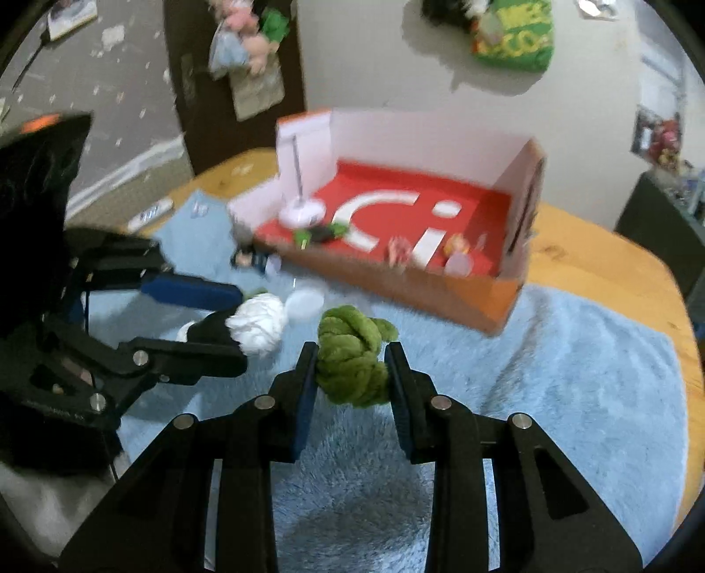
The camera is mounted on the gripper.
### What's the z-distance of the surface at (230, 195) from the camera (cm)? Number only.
41.5

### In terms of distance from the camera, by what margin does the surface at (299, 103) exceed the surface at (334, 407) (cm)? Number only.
119.6

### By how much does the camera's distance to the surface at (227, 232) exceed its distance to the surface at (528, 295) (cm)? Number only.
10.8

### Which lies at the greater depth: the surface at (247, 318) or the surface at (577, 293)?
surface at (577, 293)

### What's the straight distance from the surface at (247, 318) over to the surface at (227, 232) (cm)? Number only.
23.5

